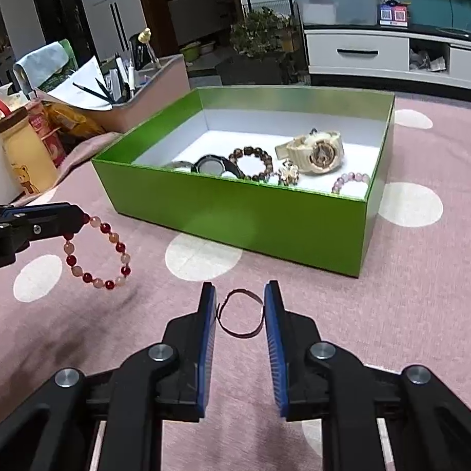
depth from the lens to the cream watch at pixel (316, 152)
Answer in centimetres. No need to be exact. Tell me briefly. 32 cm, roughly.
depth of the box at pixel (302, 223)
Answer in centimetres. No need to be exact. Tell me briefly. 22 cm, roughly.
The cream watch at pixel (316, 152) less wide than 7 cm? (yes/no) yes
